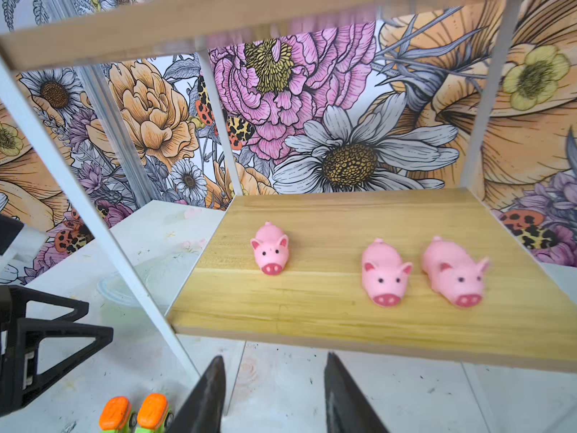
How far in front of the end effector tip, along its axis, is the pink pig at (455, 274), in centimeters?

6.9

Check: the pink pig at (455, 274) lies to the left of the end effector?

No

